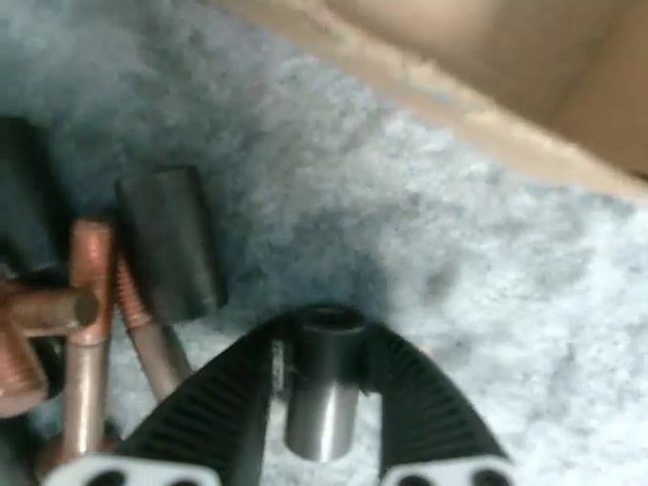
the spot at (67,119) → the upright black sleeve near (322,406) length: 0.10 m
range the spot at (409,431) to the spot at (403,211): 0.06 m
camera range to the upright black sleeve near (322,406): 0.11 m
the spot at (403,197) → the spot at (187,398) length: 0.07 m
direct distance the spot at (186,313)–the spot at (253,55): 0.07 m
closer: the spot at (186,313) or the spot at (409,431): the spot at (409,431)
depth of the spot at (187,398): 0.09 m
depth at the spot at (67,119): 0.12 m
